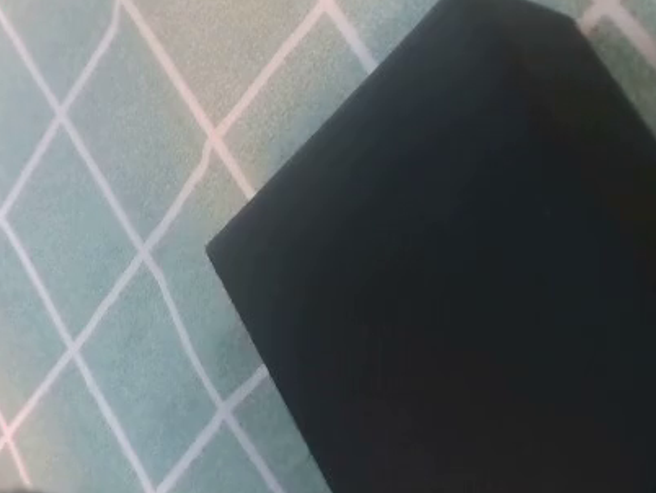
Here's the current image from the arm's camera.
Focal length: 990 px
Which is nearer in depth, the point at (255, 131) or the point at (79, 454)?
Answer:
point at (255, 131)
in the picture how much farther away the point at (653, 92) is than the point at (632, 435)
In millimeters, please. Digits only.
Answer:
34
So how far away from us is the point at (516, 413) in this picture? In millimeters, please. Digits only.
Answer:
139
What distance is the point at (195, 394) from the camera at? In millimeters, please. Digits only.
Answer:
237
